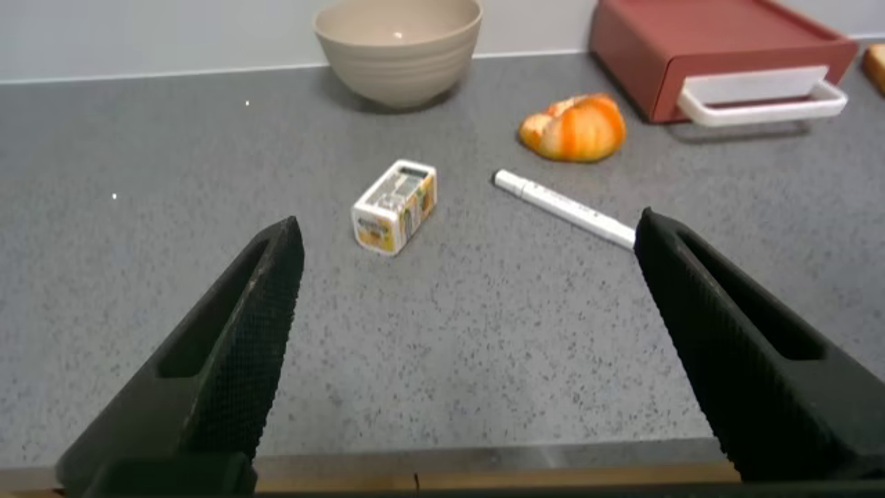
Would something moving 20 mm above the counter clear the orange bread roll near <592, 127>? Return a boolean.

False

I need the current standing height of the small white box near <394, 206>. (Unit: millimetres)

It stands 41 mm high.

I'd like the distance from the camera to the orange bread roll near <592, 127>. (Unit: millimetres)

434 mm from the camera.

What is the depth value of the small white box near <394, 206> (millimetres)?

Maybe 357 mm.

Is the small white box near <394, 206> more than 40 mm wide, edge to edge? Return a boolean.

True

